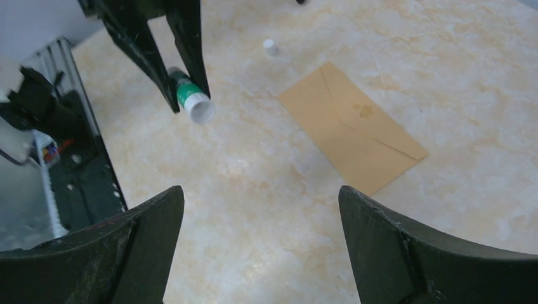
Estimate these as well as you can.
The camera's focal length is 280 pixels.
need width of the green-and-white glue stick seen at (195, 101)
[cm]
1.8 cm
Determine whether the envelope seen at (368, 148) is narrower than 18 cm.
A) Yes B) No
A
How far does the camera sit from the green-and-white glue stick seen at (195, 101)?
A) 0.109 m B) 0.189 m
B
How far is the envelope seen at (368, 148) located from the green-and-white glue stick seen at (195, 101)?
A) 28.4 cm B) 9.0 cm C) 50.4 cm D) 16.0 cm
A
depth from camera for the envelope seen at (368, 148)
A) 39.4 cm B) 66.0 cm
A
